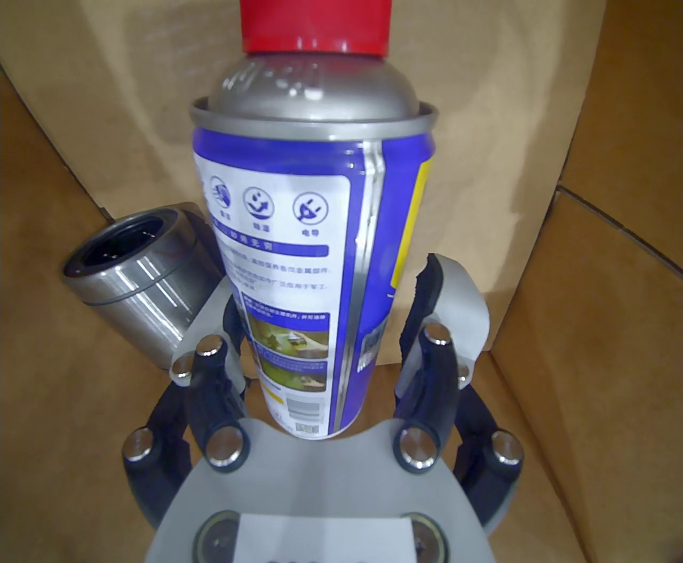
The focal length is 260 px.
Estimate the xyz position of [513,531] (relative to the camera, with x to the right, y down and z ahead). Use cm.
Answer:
(10.6, 15.2, 12.8)

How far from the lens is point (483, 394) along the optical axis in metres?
0.189

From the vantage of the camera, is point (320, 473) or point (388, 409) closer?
point (320, 473)

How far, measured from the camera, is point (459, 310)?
3.39 inches

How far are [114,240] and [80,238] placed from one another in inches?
0.60

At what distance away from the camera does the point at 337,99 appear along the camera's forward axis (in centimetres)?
4.5

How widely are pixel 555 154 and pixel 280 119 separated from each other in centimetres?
12.6

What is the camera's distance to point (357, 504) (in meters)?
0.047

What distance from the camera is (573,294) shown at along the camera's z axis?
0.384ft

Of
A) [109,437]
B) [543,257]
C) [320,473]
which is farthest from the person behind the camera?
[543,257]

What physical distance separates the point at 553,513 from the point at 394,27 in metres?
0.254

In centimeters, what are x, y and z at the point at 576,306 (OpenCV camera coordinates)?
(12.0, 1.8, 11.7)

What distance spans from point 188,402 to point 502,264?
16.6 cm

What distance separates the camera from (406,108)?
52 millimetres

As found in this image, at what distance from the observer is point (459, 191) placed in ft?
0.378

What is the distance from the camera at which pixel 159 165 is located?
0.103 meters

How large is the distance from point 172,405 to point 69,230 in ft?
0.292

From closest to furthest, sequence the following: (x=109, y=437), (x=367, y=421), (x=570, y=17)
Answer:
(x=570, y=17) → (x=109, y=437) → (x=367, y=421)

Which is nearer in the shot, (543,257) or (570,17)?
(570,17)

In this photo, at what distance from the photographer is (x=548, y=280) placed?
13.3cm

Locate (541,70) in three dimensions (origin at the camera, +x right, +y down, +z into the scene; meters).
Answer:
(0.077, -0.073, 0.084)

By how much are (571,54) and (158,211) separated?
0.576 ft

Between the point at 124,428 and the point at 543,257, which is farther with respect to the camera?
the point at 543,257
